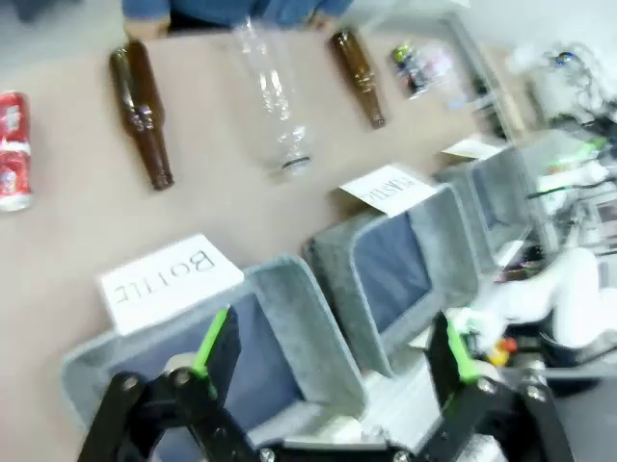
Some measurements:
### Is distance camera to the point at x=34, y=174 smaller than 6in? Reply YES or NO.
NO

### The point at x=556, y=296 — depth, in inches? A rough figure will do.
Approximately 27in

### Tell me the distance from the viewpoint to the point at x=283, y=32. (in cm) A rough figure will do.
Approximately 54cm

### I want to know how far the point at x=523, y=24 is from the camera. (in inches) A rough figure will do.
Approximately 101in

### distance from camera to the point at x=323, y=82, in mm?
Approximately 568mm

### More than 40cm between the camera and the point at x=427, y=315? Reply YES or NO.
YES

